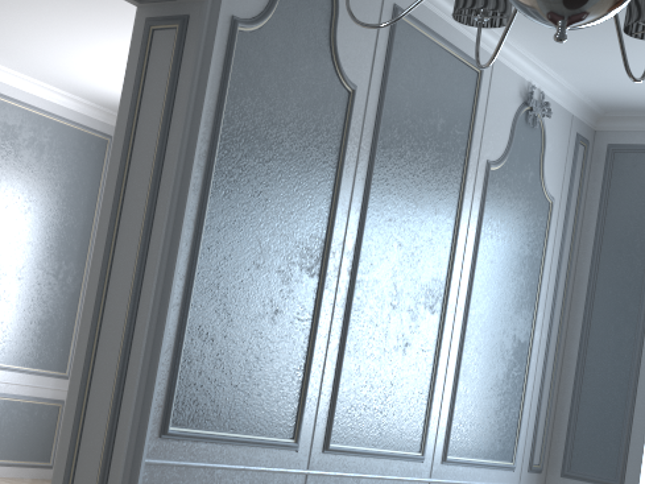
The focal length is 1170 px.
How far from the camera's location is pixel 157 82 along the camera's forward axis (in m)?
3.93

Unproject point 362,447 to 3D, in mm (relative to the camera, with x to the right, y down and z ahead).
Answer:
(161, 851, 4868)

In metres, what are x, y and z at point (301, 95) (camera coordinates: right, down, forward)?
(-0.08, -0.54, 4.34)

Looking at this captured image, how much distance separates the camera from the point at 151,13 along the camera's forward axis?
4.01 metres

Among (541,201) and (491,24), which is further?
(541,201)

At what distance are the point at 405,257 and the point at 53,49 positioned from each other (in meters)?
3.05

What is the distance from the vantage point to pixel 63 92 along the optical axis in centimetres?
815

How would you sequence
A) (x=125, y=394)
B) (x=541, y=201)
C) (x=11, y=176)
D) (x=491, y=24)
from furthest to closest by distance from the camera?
1. (x=11, y=176)
2. (x=541, y=201)
3. (x=125, y=394)
4. (x=491, y=24)

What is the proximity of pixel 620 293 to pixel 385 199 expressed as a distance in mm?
2123

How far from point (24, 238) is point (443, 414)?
12.3 feet

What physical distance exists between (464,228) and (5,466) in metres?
4.13

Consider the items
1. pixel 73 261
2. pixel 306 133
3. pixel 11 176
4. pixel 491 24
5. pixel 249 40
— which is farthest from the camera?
pixel 73 261

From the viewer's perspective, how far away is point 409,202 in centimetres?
507

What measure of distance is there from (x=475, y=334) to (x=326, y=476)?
1.33 m

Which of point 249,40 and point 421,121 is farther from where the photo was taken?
point 421,121

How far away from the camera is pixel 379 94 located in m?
4.80

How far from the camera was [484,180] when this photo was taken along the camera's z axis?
564 cm

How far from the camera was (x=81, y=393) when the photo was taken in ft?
12.6

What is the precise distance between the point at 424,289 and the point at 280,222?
1.15 meters

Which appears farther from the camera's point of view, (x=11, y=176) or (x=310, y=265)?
(x=11, y=176)

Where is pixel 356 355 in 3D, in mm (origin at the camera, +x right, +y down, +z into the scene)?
(137, 462, 4792)

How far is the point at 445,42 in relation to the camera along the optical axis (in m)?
5.20

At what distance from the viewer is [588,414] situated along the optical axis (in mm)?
6449
